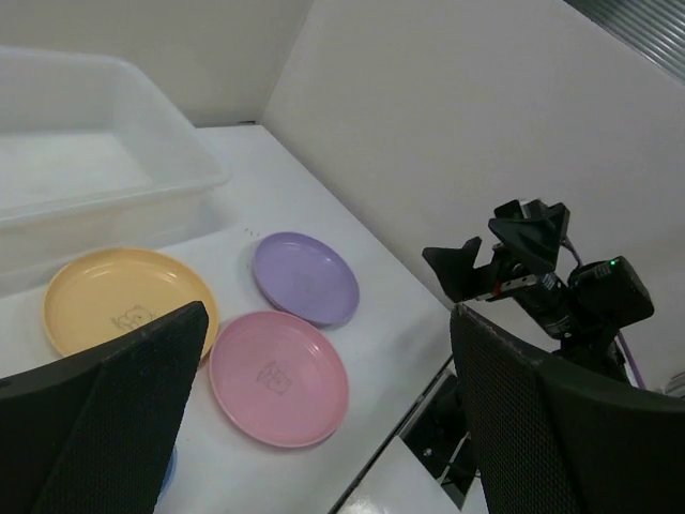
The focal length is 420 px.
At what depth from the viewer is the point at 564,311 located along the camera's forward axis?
48.7cm

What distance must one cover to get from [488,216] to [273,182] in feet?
1.465

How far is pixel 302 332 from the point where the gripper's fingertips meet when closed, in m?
0.501

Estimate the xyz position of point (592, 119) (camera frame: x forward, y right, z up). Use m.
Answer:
(0.691, 0.415, 0.235)

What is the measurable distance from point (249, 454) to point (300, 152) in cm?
73.5

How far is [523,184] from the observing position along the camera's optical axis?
777 millimetres

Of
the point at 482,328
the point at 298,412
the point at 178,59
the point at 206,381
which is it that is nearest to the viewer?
the point at 482,328

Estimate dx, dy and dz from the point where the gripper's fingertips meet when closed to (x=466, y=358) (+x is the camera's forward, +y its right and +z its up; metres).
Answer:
(-0.025, 0.043, -0.012)

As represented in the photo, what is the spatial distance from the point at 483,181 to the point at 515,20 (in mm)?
277

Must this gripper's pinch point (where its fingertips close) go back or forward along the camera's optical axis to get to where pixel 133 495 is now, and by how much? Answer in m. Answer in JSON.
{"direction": "back", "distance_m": 0.052}

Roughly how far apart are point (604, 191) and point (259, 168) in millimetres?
656

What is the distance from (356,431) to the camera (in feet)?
1.893

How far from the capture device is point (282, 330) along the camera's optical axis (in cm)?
62.7

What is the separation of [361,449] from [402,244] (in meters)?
0.495

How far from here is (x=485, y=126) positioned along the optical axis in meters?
0.785

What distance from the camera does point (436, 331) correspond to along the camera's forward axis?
82.7 centimetres

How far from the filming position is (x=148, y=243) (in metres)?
0.614

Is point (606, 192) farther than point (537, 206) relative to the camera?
Yes

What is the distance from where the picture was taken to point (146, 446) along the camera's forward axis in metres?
0.103

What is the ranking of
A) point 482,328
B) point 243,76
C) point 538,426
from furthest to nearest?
point 243,76, point 482,328, point 538,426

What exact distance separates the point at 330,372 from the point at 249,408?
140 mm

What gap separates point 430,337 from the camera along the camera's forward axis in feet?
2.633

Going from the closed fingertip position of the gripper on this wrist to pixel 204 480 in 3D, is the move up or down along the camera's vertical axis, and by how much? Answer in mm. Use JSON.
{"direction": "down", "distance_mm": 214}

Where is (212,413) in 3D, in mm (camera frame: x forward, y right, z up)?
(492, -153, -179)

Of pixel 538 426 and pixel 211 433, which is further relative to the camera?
pixel 211 433

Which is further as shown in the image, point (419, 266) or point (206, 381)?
point (419, 266)

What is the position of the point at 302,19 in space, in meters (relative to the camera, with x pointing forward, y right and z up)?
(0.916, -0.088, 0.529)
